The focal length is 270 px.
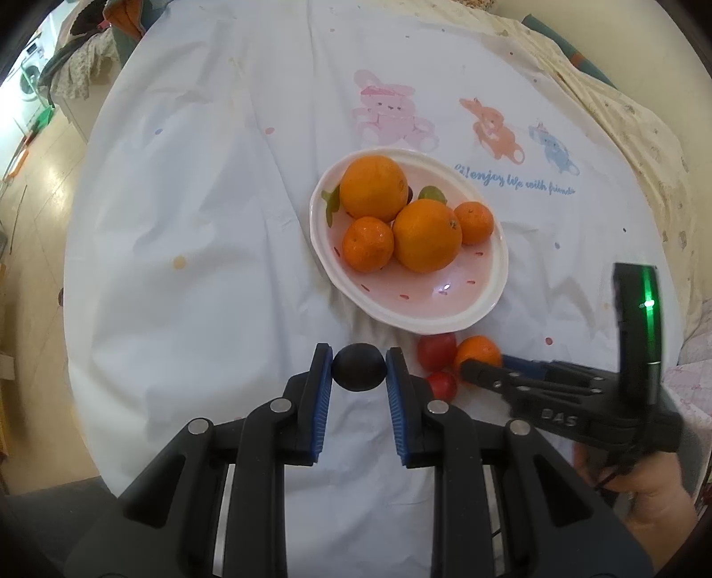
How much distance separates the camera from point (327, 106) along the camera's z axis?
275mm

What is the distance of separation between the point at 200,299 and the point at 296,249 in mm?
84

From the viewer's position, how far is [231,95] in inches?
9.51

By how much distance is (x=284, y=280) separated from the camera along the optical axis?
0.201 meters

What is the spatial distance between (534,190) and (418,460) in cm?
39.2

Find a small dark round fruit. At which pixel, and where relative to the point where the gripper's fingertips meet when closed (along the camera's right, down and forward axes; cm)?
[358,367], offset (0.1, -0.1, -2.2)

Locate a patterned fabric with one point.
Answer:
[632, 125]

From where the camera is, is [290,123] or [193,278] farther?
[290,123]

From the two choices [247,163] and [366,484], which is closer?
[366,484]

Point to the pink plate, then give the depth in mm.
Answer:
(445, 307), 231 mm

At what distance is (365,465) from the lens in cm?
17.4

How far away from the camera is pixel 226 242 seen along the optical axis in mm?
190

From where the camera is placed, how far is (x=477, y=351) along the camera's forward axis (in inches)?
7.83

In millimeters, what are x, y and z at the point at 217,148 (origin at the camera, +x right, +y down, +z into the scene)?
(-134, -131, 215)

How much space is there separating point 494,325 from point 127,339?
0.317 metres

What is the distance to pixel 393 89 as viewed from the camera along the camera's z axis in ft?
1.039

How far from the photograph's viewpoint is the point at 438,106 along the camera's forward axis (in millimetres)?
324

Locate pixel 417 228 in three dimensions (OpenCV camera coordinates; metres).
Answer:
(0.046, -0.043, 0.204)

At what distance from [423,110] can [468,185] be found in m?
0.142

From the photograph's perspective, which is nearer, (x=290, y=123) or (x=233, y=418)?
(x=233, y=418)
